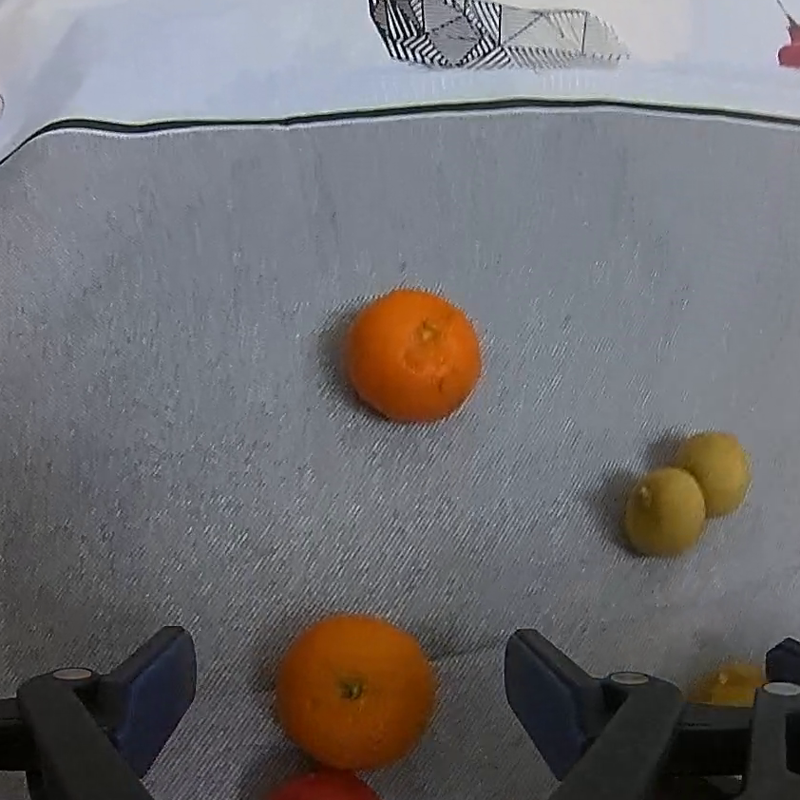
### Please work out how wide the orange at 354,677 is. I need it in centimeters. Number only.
3.7

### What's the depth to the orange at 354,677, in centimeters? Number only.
15.5

